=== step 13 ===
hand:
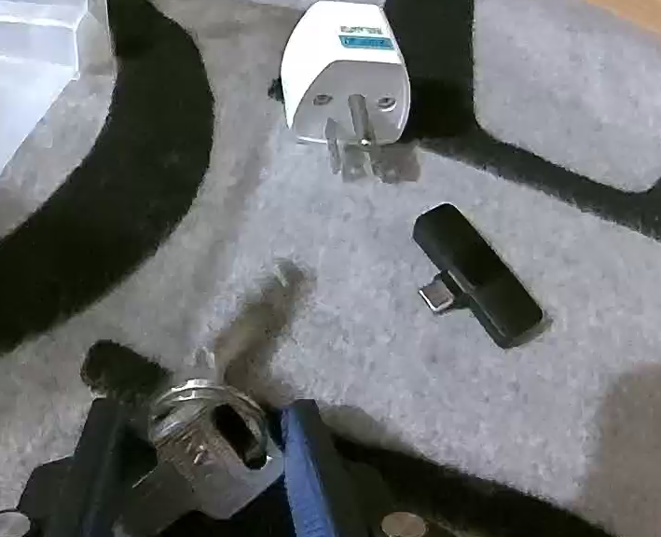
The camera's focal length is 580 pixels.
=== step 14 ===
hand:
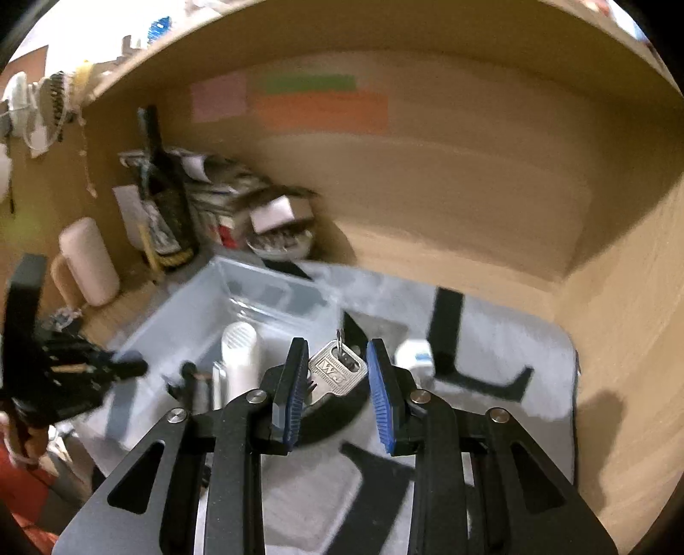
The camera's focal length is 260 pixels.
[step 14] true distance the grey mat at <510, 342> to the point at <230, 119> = 55.6 centimeters
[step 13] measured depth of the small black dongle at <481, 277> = 15.3 centimeters
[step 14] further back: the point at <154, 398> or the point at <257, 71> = the point at <257, 71>
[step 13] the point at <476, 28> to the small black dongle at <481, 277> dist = 13.5 centimeters
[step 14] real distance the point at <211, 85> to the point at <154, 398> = 50.5 centimeters
